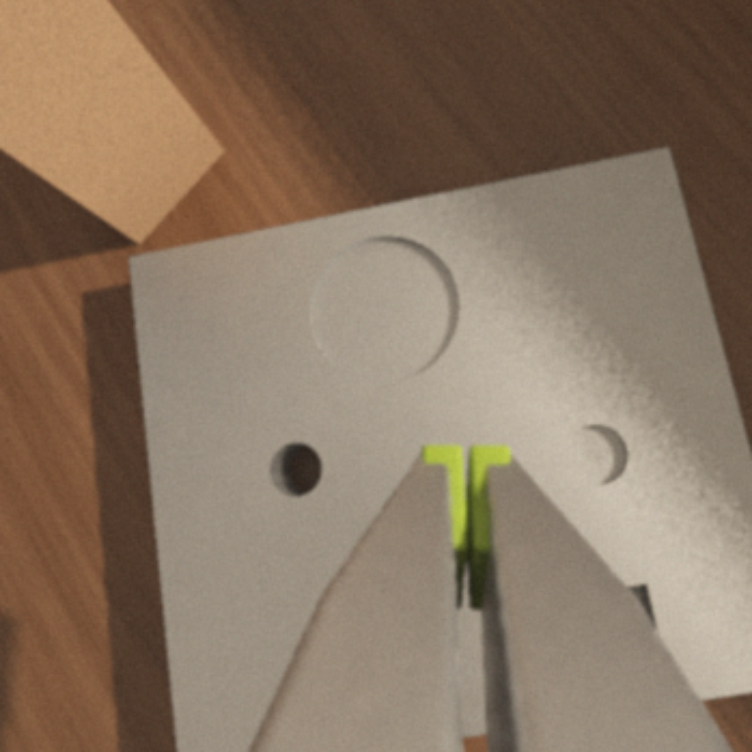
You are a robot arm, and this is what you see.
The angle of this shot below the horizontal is 78 degrees.
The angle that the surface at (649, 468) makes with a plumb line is 90 degrees.
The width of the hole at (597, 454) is 2 cm.
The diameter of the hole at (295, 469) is 2 cm.
